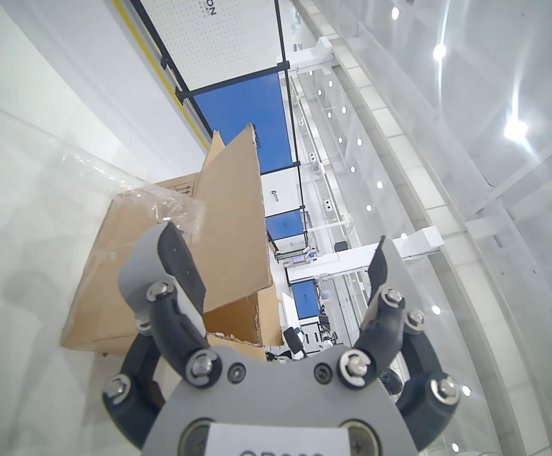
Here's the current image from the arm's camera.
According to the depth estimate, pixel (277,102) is 2.31 meters from the camera.
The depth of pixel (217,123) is 2.40 meters.
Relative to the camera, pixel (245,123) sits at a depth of 2.47 meters.
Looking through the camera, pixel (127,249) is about 0.27 meters away.
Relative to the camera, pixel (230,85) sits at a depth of 2.06 meters.
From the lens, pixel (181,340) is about 0.07 meters away.
